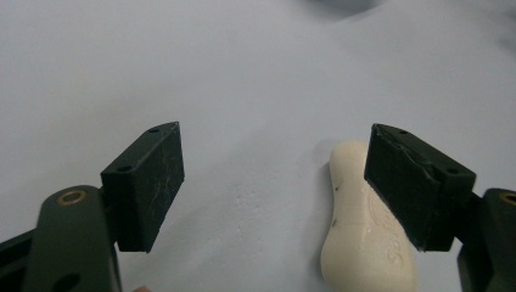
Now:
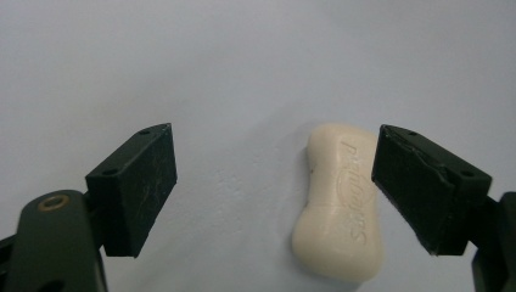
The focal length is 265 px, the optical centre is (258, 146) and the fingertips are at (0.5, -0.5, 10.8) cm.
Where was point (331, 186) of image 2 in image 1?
[363, 204]
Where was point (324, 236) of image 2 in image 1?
[360, 258]
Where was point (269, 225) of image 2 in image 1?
[292, 246]
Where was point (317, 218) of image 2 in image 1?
[349, 238]
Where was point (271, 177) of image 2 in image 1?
[292, 194]
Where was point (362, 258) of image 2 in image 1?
[400, 282]
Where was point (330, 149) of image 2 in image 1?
[358, 165]
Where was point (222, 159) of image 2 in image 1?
[239, 173]
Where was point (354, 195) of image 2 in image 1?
[387, 214]
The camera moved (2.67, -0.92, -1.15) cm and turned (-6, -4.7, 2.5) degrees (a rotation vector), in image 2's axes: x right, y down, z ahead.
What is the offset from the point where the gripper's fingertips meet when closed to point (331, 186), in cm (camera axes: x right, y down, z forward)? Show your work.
Match in image 1: (363, 204)
Lens distortion: small
With the camera's turn undone = (363, 204) rotated by (6, 4.7, -2.5) degrees = (389, 172)
Parallax in x = 389 - 331 = 58 px
Pixels from centre = 389 - 258 = 131 px
Depth = (focal length × move right - pixels from centre × move ahead) / parallax = (265 × 2.67 - 131 × (-1.15)) / 58 = (707.55 - (-150.65)) / 58 = 858.2 / 58 = 14.8 cm
Right of the camera = (x - centre x) × depth / focal length = (331 - 258) × 14.8 / 265 = 4.1 cm
Down from the camera = (y - centre y) × depth / focal length = (186 - 146) × 14.8 / 265 = 2.2 cm
Offset = (right, down, depth) - fingertips = (4.1, 2.2, 14.8) - (0.5, -0.5, 10.8) = (3.6, 2.7, 4.0) cm
Between the fingers? no
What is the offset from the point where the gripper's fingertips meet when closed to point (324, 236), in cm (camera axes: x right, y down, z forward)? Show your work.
Match in image 1: (360, 258)
Lens distortion: small
With the camera's turn undone = (360, 258) rotated by (6, 4.7, -2.5) degrees = (386, 225)
Parallax in x = 386 - 324 = 62 px
Pixels from centre = 386 - 258 = 128 px
Depth = (focal length × move right - pixels from centre × move ahead) / parallax = (265 × 2.67 - 128 × (-1.15)) / 62 = (707.55 - (-147.2)) / 62 = 854.75 / 62 = 13.8 cm
Right of the camera = (x - centre x) × depth / focal length = (324 - 258) × 13.8 / 265 = 3.4 cm
Down from the camera = (y - centre y) × depth / focal length = (236 - 146) × 13.8 / 265 = 4.7 cm
Offset = (right, down, depth) - fingertips = (3.4, 4.7, 13.8) - (0.5, -0.5, 10.8) = (2.9, 5.2, 3.0) cm
Between the fingers? no
